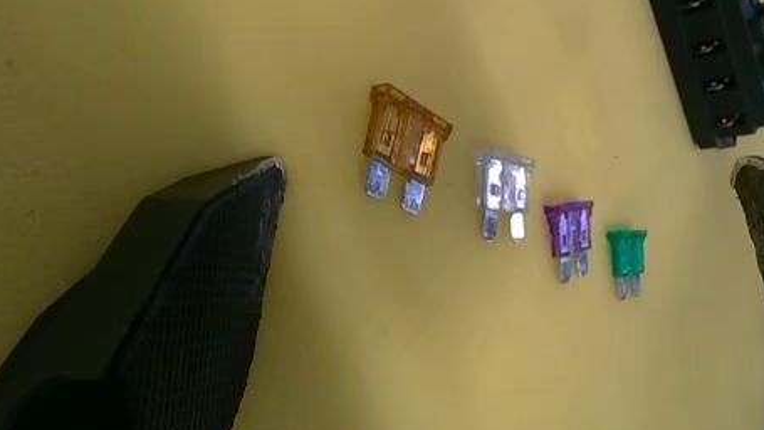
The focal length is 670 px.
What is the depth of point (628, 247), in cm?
18.1
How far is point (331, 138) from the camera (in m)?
0.107
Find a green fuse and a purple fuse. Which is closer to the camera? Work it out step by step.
Green fuse: at (627, 242), depth ≈ 18.0 cm
Purple fuse: at (571, 217), depth ≈ 15.7 cm
Compare the depths: 15.7 < 18.0
Answer: purple fuse
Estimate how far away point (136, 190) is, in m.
0.083
